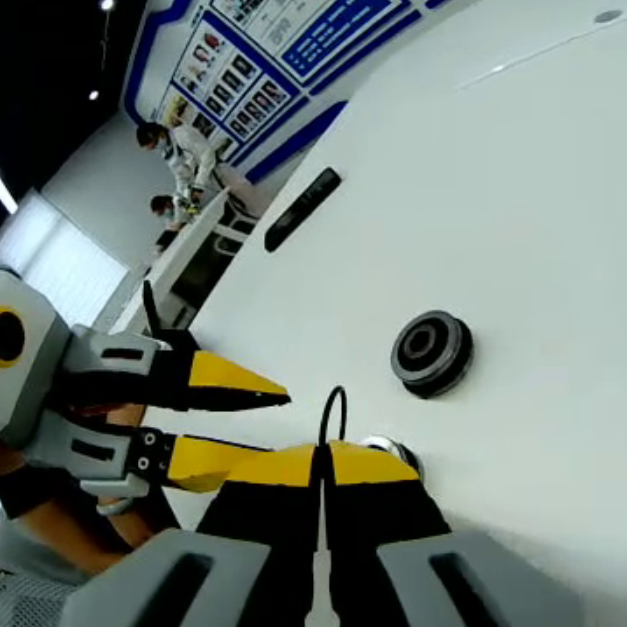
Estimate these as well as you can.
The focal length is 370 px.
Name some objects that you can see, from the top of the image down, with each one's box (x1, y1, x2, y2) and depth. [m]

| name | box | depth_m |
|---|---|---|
| black remote control | [264, 166, 342, 252] | 0.537 |
| black metal pulley | [391, 310, 473, 398] | 0.173 |
| silver metal ring | [359, 436, 424, 483] | 0.156 |

